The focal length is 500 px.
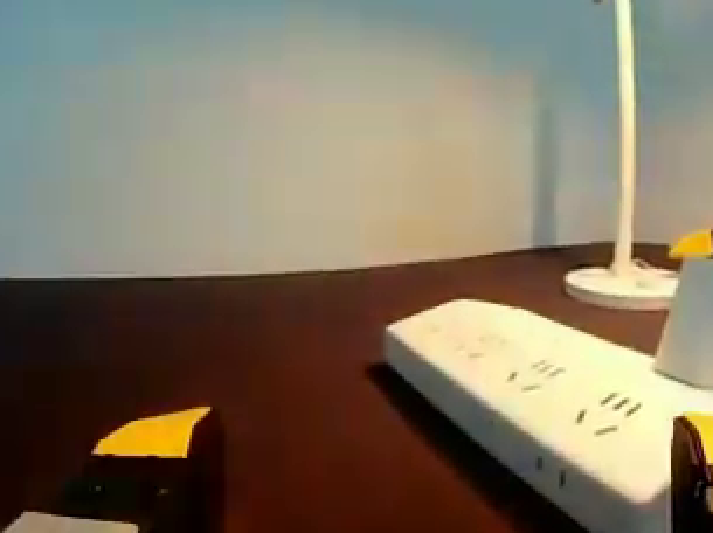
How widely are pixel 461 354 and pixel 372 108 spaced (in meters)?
0.451

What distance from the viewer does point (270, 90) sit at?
56.9cm

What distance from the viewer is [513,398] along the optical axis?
0.195 m

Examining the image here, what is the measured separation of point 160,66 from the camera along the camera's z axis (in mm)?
516

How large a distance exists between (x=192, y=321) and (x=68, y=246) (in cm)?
24.1

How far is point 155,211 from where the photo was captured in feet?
1.795

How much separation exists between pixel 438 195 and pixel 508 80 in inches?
8.49

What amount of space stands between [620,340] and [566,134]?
52.3 centimetres

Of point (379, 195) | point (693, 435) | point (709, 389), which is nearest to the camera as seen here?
point (693, 435)

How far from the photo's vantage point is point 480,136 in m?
0.689

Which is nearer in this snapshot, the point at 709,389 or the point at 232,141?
the point at 709,389

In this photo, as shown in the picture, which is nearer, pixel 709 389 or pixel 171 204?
pixel 709 389

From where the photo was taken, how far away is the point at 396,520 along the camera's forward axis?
16.5 cm

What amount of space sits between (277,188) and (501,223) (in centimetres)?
34.5

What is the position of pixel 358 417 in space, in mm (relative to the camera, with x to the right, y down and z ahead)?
(-1, 78, 250)

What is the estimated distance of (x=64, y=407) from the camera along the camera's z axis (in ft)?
0.747

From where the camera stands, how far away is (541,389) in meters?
0.196

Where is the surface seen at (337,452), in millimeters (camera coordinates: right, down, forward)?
(-11, 85, 215)

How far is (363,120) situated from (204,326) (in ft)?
1.166

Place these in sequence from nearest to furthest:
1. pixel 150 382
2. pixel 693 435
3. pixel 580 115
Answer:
pixel 693 435
pixel 150 382
pixel 580 115

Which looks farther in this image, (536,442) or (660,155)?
(660,155)

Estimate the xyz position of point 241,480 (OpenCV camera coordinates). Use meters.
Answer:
(-0.050, 0.088, 0.188)

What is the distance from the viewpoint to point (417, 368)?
10.57 inches
